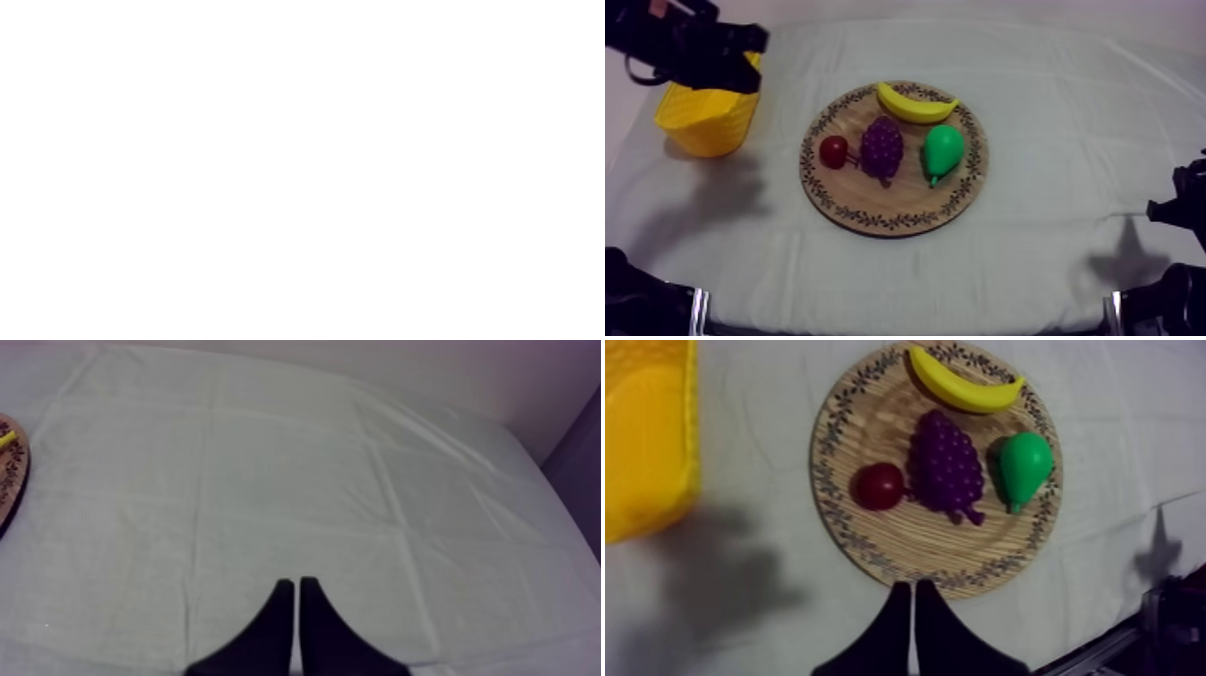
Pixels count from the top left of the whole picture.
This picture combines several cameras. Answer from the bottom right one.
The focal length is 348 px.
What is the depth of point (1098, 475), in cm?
47.8
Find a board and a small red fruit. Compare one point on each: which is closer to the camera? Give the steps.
Board: at (863, 437), depth ~ 38.5 cm
Small red fruit: at (879, 486), depth ~ 34.5 cm
Compare the depths: 34.5 < 38.5
Closer to the camera: small red fruit
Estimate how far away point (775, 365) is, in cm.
36.7
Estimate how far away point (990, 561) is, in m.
0.408
